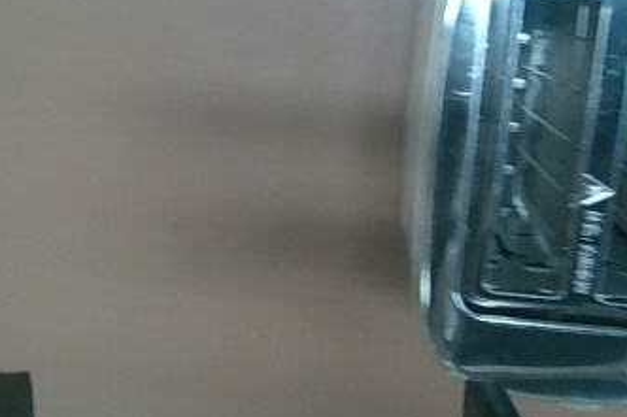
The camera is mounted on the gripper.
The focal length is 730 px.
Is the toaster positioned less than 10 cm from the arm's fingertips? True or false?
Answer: false
